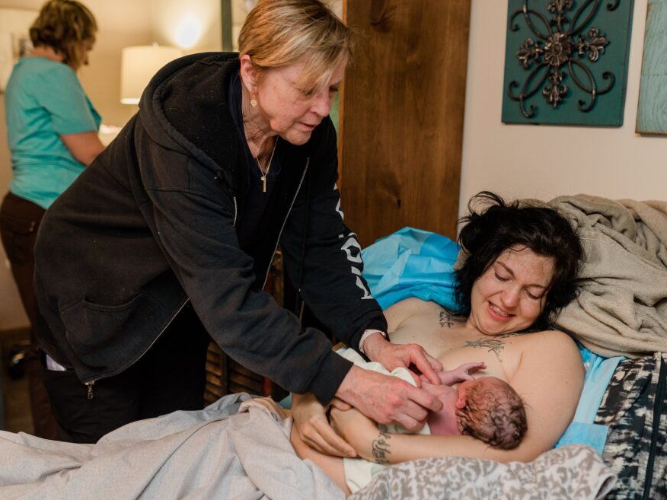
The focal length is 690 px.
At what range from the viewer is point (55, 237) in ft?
5.06

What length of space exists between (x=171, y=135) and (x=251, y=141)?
0.20 m

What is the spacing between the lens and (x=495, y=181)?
2.35 metres

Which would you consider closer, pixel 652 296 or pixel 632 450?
pixel 632 450

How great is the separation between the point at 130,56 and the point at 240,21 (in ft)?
3.61

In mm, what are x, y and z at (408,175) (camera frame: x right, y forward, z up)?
(250, 2298, 249)

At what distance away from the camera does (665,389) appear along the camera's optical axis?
4.52 ft

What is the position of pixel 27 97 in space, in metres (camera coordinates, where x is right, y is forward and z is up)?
(-1.14, 2.62, 0.57)

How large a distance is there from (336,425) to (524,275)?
0.58 metres

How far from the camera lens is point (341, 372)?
1288 mm

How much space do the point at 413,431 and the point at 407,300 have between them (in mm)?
528

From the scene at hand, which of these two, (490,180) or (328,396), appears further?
(490,180)

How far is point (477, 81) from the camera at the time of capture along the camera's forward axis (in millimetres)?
2346

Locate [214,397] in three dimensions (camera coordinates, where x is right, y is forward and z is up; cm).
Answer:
(-48, 279, -59)

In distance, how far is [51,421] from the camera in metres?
2.69

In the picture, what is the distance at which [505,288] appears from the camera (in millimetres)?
1645

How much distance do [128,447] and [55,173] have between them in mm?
1625

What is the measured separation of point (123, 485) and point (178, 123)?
0.68 meters

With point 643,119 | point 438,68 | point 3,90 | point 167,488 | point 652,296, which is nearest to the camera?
point 167,488

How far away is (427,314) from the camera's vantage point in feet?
5.94

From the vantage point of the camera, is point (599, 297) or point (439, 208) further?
point (439, 208)

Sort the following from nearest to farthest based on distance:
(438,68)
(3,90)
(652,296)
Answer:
(652,296) < (438,68) < (3,90)

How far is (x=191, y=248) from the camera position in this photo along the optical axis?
127 cm
